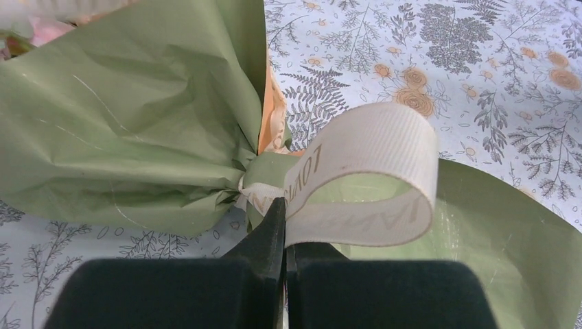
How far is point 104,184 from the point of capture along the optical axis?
18.3 cm

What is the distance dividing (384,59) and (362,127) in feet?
1.050

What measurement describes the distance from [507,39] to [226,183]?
45.0 cm

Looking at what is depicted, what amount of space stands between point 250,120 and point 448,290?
165 millimetres

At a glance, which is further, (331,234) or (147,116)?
(147,116)

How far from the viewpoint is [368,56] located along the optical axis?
35.8 centimetres

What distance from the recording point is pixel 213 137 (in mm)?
195

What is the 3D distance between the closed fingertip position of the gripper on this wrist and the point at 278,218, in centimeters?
3.5

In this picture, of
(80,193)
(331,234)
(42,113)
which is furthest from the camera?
(80,193)

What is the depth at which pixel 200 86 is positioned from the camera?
17.8cm

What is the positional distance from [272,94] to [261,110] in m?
0.014

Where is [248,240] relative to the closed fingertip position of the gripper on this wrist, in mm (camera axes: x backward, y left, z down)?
(58, 11, 4)

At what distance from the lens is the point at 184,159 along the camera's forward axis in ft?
0.616

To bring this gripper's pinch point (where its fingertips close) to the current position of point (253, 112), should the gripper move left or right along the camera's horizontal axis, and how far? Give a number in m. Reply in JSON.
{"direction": "left", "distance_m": 0.022}

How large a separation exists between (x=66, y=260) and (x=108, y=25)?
165 millimetres

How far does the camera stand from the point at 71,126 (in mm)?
164

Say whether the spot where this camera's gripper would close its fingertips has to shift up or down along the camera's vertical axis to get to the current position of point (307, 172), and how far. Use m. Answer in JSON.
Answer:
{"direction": "up", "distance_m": 0.017}

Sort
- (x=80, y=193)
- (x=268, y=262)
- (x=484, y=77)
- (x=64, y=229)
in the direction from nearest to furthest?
(x=268, y=262) → (x=80, y=193) → (x=64, y=229) → (x=484, y=77)

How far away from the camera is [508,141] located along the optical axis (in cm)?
30.7

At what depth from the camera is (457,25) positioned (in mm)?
415

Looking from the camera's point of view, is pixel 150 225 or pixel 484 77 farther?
pixel 484 77

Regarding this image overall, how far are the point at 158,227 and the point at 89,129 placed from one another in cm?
7.5

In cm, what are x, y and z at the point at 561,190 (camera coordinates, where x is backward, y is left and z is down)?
(-27.9, -25.8, 2.2)

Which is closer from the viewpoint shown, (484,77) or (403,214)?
(403,214)

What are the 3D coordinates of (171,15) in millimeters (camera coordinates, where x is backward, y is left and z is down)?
(-150, 62, -78)

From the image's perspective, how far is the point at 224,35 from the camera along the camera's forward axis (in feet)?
0.538

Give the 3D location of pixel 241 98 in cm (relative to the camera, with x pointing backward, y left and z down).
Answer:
(-17.8, 3.1, -4.2)
